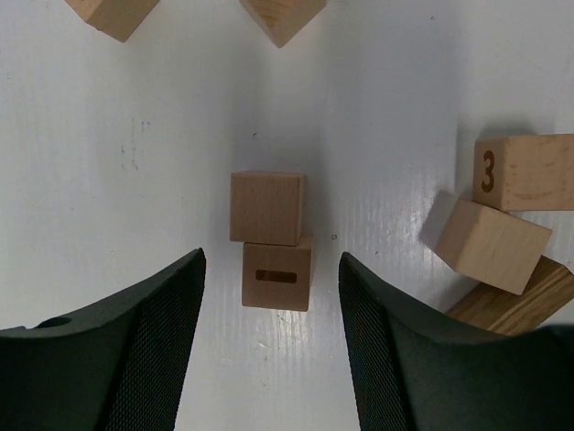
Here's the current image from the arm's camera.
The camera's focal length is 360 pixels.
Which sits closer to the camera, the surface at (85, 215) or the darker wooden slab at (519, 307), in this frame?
The darker wooden slab at (519, 307).
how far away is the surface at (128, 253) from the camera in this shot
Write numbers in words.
Twenty centimetres.
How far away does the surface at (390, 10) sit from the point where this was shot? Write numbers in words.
Sixteen centimetres.
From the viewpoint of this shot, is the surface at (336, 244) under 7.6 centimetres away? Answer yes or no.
No.
